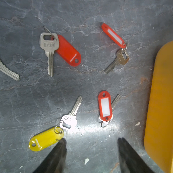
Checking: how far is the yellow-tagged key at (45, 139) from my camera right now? 14.2cm
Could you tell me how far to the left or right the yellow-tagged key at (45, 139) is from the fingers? left: 6.8cm
